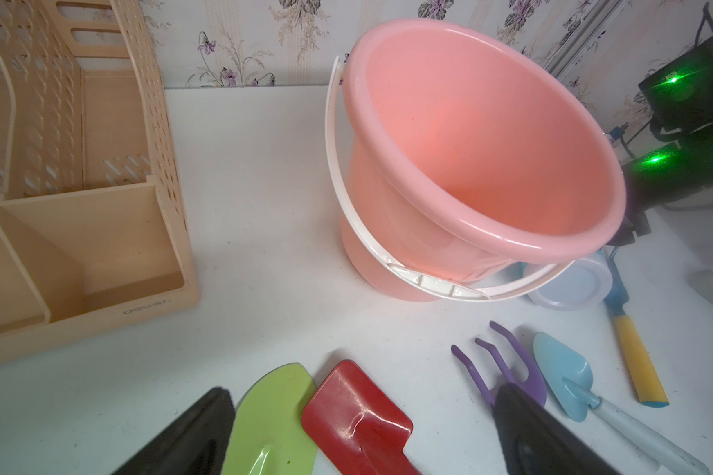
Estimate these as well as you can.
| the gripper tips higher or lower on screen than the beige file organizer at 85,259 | Lower. |
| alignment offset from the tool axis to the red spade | Left 0.6 centimetres, down 15.3 centimetres. |
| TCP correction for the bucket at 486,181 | Right 13.8 centimetres, up 0.4 centimetres. |
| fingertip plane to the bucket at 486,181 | 24.7 centimetres. |
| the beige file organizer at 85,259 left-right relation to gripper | Left. |
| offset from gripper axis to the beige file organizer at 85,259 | Left 23.8 centimetres, down 3.0 centimetres. |
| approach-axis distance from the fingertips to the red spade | 8.3 centimetres. |
